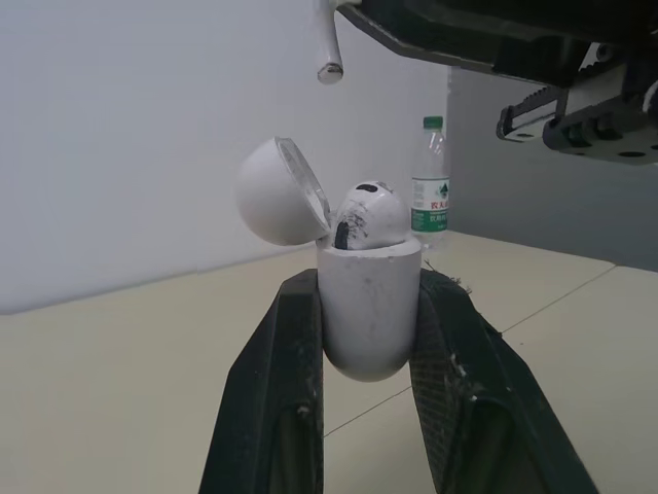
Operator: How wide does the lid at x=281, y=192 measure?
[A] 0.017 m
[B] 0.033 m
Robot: A
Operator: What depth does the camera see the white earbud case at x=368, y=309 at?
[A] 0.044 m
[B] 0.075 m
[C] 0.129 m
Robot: B
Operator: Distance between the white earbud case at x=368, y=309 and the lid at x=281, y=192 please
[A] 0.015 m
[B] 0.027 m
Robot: B
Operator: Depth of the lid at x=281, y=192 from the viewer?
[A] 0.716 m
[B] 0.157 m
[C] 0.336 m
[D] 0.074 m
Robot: D
